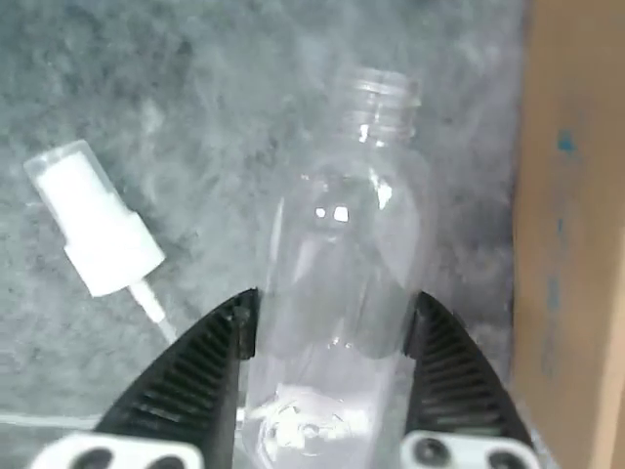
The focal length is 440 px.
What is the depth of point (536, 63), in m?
0.135
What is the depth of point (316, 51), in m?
0.138
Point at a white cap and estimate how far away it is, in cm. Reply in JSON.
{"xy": [111, 249], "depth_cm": 14.2}
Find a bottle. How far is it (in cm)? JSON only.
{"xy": [354, 222], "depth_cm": 13.4}
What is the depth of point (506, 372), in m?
0.193
